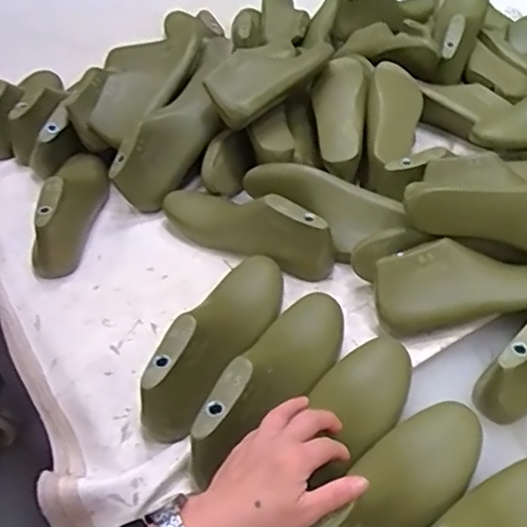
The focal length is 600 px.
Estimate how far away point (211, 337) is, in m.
0.61
